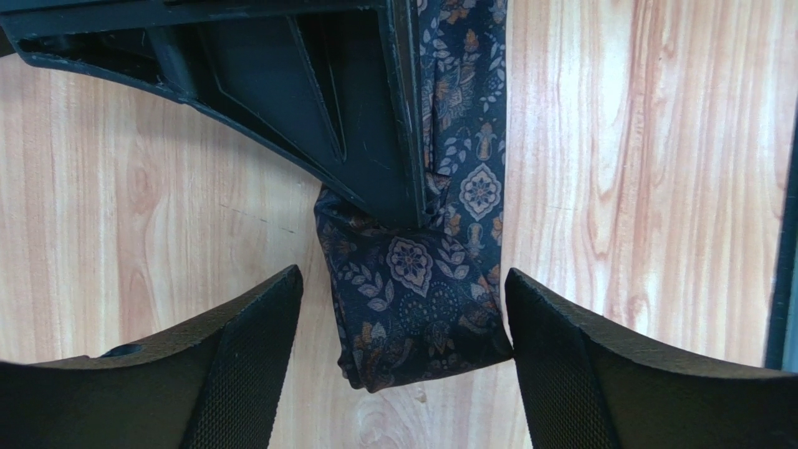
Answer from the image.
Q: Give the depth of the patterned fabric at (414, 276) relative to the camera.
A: 13.0 centimetres.
